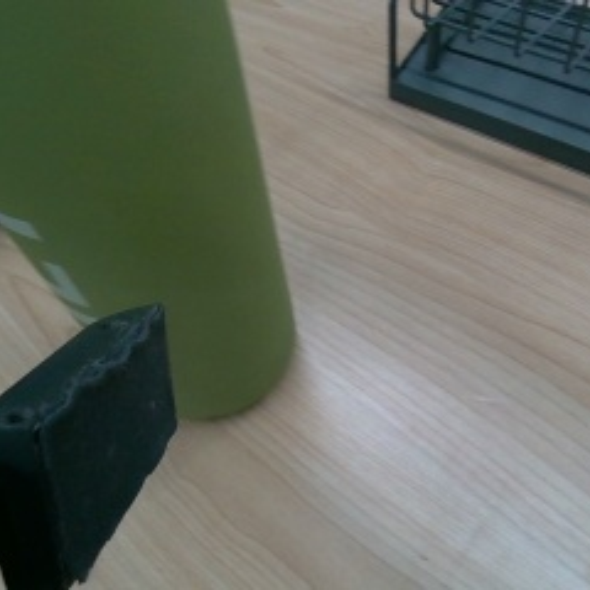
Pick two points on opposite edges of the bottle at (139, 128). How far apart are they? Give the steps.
Physical span ≈ 6.6 cm
Opposite edges: (9, 232), (236, 52)
Apparent span = √((236 - 9)² + (232 - 52)²) = 290 px
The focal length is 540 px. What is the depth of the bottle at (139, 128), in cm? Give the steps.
Depth = focal length × physical span / apparent span = 540 × 6.6 / 290 = 12.3 cm
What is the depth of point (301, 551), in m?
0.177
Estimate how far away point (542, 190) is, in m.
0.277
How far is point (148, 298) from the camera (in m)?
0.141
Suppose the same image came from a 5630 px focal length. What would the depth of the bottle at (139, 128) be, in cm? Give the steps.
Depth = focal length × physical span / apparent span = 5630 × 6.6 / 290 = 128.1 cm
